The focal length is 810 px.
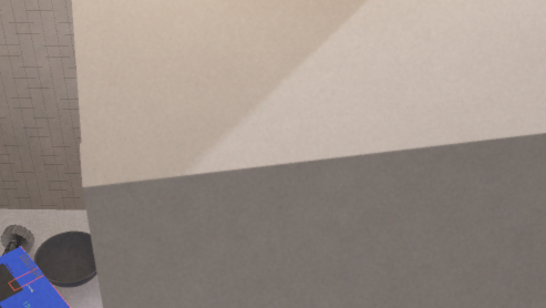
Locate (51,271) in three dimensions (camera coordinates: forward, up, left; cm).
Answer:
(118.5, -17.5, 32.8)

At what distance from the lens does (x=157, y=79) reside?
24.0 cm

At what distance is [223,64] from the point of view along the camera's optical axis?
0.808 feet

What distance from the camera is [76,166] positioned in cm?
143.5

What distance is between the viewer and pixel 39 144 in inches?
55.12

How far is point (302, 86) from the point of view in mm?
239

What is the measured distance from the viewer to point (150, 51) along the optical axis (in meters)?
0.251

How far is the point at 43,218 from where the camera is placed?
4.194 ft

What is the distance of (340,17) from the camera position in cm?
26.9

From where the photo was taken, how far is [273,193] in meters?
0.218

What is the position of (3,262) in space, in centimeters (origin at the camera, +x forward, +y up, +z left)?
(93.9, -12.7, 31.7)
